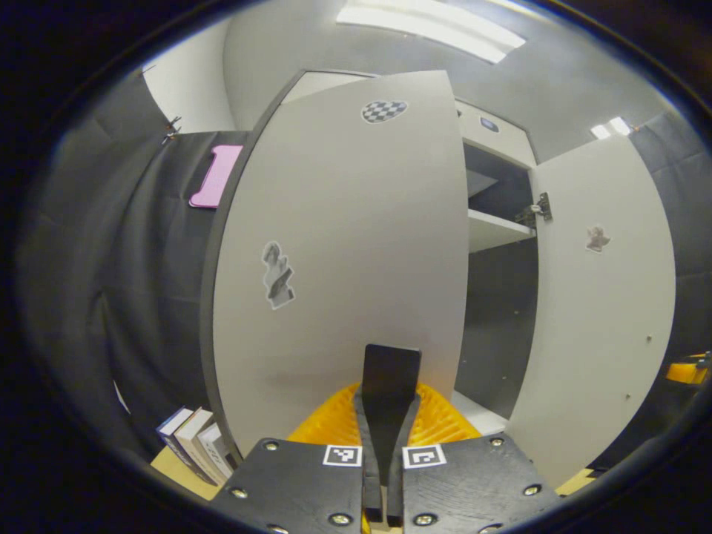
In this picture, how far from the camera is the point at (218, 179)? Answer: 74.0 cm.
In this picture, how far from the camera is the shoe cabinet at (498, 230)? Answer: 38.4 cm.
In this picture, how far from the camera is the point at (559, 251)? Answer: 30.0 cm.
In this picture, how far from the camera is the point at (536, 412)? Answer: 26.3 cm.
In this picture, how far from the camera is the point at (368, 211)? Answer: 19.5 cm.
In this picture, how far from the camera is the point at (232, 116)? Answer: 172.4 cm.
